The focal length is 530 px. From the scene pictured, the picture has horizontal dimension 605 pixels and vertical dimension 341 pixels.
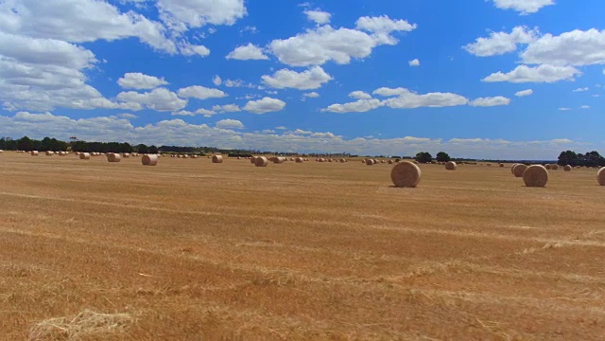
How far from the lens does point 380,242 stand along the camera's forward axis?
1093 cm

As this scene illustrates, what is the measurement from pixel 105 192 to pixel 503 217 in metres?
14.2

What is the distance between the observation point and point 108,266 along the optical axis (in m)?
8.22

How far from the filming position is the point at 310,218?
14211mm

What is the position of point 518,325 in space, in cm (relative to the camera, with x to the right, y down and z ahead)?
(244, 174, 597)

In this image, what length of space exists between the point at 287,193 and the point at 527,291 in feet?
48.0

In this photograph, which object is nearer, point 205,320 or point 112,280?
point 205,320

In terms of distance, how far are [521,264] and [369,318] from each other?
4.25 metres

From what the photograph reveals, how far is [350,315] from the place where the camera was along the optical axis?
6.21 meters

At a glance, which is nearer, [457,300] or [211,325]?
[211,325]

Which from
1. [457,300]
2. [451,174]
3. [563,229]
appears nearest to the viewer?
[457,300]

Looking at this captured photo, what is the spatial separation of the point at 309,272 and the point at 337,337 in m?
2.72

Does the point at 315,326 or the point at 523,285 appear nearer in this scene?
the point at 315,326

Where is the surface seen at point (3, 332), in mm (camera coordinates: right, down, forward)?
(-3083, 1670, 5449)

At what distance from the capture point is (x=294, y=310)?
6.40 metres

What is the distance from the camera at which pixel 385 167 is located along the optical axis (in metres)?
71.2

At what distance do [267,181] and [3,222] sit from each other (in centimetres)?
1785

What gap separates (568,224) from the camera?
1439 cm

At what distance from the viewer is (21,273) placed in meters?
7.65

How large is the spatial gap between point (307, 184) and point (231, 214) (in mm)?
13802

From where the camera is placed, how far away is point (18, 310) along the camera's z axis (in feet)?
20.0

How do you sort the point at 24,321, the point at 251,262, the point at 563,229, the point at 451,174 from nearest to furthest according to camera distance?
the point at 24,321 → the point at 251,262 → the point at 563,229 → the point at 451,174

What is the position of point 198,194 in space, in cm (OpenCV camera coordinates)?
(-399, 92, 2020)
